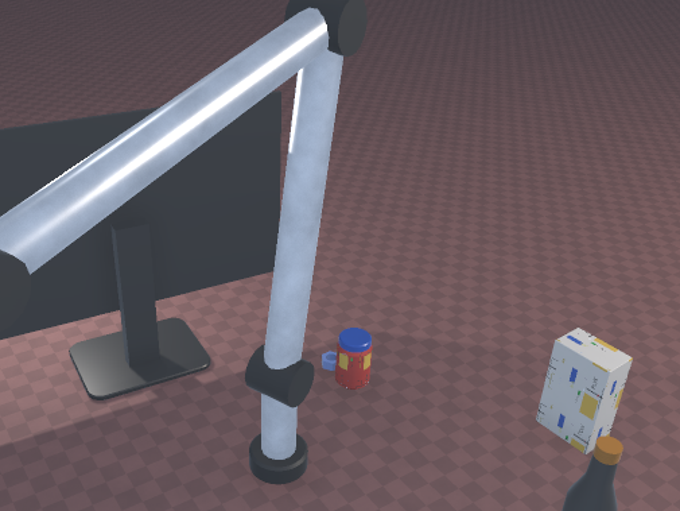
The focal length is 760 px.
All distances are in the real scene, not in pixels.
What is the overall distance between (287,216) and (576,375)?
0.533 metres

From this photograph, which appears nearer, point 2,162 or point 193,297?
point 2,162

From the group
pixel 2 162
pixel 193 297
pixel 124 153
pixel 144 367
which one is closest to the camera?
pixel 124 153

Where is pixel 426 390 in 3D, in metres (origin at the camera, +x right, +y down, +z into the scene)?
(0.149, 0.233, 1.328)

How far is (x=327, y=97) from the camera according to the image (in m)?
0.910

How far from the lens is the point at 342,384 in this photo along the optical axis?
4.305 feet

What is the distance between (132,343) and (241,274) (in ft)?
0.753

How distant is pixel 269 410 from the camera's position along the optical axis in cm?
107.3

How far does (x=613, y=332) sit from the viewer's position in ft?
4.973

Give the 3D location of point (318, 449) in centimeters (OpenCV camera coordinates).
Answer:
(-3.4, 30.2, 118.8)

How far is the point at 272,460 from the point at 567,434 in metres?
0.476

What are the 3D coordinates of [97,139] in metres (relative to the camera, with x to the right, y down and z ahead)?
(-0.362, -0.173, 1.131)

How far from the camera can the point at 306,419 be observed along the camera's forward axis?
4.083 feet

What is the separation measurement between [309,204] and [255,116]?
0.357 metres

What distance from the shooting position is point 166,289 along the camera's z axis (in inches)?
51.81

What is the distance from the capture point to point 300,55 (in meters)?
0.836

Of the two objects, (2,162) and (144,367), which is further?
(144,367)

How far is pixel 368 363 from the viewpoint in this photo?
4.259 ft

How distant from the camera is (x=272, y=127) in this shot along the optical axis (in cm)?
128.1

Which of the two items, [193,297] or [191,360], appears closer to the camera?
[191,360]

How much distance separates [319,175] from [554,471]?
601 millimetres

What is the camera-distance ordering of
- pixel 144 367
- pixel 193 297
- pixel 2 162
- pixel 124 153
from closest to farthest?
1. pixel 124 153
2. pixel 2 162
3. pixel 144 367
4. pixel 193 297

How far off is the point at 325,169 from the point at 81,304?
1.751 feet
